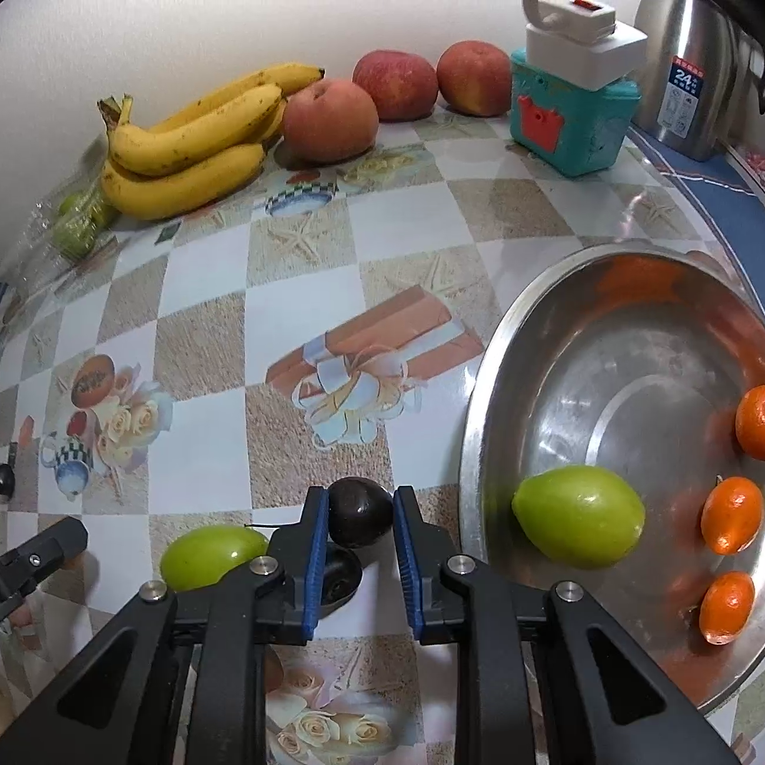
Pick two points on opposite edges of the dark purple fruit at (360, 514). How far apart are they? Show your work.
True size ~ 2.6 cm
Opposite edges: (360, 477), (360, 548)
Size in the image = 548 - 477 = 71 px
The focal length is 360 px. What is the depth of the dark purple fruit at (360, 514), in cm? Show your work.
Depth = focal length * true size / size in the image = 360 * 2.6 / 71 = 13.2 cm
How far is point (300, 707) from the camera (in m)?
0.122
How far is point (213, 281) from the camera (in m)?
0.204
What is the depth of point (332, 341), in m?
0.175
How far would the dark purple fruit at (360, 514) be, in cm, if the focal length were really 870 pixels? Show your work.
Depth = focal length * true size / size in the image = 870 * 2.6 / 71 = 31.9 cm
